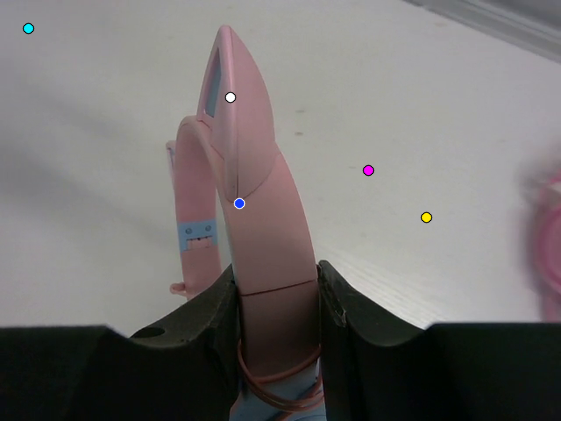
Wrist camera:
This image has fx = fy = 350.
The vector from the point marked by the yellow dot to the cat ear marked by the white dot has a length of 30.3 centimeters.
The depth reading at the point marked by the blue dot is 11.6 centimeters.
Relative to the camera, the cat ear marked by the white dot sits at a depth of 10.8 centimeters.
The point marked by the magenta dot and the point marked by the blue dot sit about 27.9 centimeters from each other.
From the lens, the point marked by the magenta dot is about 37.0 centimeters away.
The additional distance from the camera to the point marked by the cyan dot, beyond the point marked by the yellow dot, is 6.7 centimeters.
